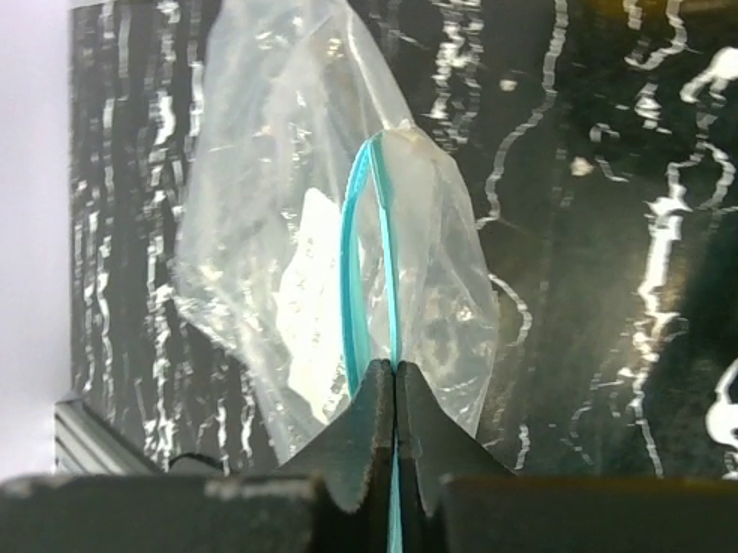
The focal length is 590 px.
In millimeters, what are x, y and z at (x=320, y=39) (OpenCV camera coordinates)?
(-25, -125, 316)

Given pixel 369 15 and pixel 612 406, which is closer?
pixel 612 406

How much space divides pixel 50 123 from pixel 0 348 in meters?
0.26

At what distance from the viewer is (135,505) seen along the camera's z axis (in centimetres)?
3.3

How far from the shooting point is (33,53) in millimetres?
659

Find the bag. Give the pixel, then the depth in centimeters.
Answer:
[321, 219], 32.2 centimeters

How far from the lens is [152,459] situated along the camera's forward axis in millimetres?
519

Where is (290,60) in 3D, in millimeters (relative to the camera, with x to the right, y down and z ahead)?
(-44, -121, 337)

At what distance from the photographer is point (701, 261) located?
0.600 feet

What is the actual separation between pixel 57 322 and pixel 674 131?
71.1cm

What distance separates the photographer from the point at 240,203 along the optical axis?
15.09 inches

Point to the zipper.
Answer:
(354, 257)

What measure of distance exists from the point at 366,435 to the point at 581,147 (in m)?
0.16

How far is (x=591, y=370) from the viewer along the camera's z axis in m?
0.21

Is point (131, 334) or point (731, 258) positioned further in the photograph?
point (131, 334)

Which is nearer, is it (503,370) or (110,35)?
(503,370)

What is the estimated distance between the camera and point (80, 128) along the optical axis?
0.62 m

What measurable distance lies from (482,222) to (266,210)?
0.16m

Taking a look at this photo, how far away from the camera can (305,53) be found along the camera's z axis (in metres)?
0.33
